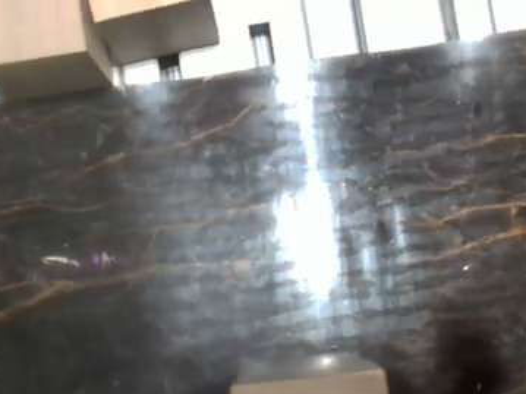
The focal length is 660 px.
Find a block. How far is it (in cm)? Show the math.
Location: (151, 28)
Edge pixels: (101, 32), (217, 32)
Span in the image = 217 - 101 = 116 px
Real span ≈ 5.2 cm
Depth = focal length × real span / span in the image = 660 × 5.2 / 116 = 29.6 cm
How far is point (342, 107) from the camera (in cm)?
31.4
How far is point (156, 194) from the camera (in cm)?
30.6
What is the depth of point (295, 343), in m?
0.30
